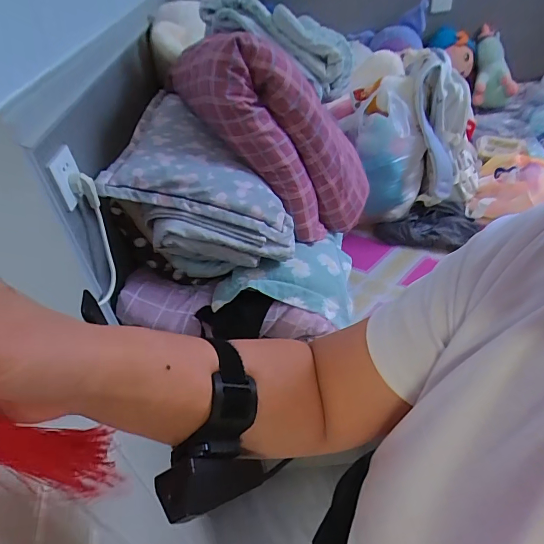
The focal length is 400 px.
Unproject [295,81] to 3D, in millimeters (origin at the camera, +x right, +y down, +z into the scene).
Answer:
(47, -380, 806)

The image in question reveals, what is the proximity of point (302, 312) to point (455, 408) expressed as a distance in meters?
0.630

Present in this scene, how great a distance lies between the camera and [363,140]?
1.093 m

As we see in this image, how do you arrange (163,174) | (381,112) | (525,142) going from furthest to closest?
1. (525,142)
2. (381,112)
3. (163,174)

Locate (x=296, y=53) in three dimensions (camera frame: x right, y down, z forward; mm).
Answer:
(57, -513, 949)

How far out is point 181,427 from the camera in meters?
0.254

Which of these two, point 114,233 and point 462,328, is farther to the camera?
point 114,233

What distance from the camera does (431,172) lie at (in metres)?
1.207

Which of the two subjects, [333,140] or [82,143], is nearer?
[333,140]

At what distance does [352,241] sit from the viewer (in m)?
1.189

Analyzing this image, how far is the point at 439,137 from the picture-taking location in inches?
45.64

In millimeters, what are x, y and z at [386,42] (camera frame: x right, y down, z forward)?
(466, -936, 1653)

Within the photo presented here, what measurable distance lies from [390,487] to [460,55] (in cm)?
190.6

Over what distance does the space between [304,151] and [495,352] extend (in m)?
0.731

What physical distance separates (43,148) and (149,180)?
0.627 feet

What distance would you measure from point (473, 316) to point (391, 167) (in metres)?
0.958

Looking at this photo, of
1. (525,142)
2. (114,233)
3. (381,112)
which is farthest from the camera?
(525,142)

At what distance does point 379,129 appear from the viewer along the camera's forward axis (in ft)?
3.603

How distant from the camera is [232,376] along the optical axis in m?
0.269

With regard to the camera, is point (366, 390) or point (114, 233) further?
point (114, 233)

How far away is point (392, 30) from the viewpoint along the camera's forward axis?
1671 millimetres

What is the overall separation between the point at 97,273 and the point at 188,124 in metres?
0.402

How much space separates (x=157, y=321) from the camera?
0.829 metres
